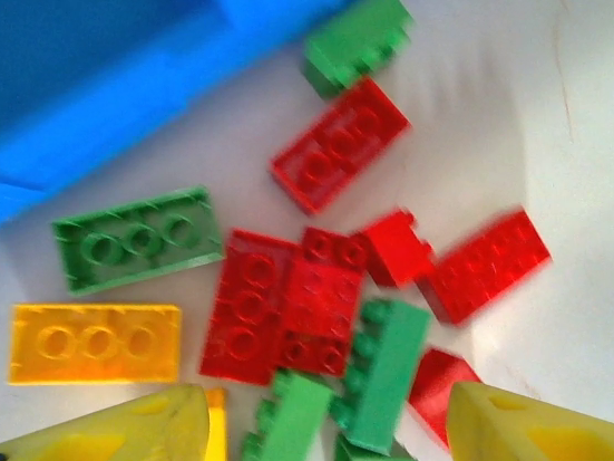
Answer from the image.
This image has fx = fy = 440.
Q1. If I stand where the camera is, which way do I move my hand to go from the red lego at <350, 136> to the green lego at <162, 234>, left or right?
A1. Left.

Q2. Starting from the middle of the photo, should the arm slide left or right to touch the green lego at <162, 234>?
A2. Left.

